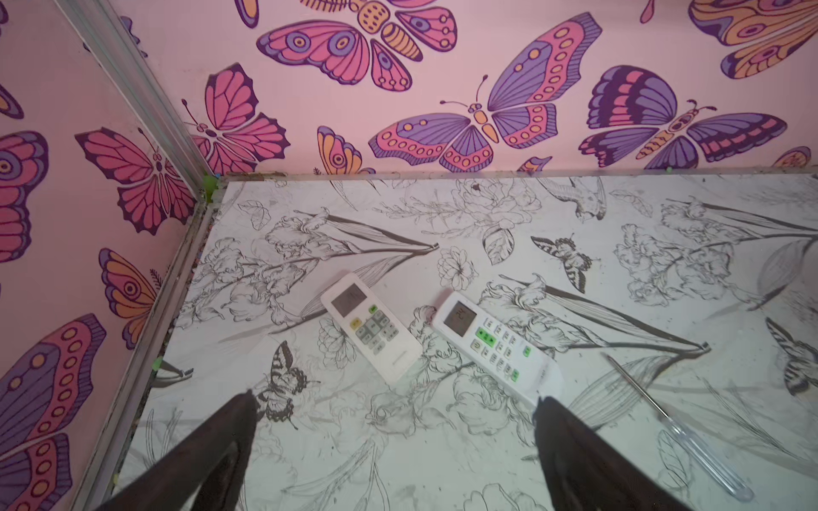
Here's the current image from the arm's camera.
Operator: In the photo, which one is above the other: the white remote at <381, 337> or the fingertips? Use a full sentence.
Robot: The white remote at <381, 337> appears above the fingertips in the photo.
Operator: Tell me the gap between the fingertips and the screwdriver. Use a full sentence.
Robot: Measured at the fingertips, my distance to the screwdriver is 40.4 cm.
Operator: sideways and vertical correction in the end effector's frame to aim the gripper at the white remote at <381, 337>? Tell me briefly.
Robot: Go 0.9 cm left and 14.5 cm down.
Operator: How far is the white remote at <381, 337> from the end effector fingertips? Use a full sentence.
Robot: Measured from the fingertips, the white remote at <381, 337> is 24.0 cm away.
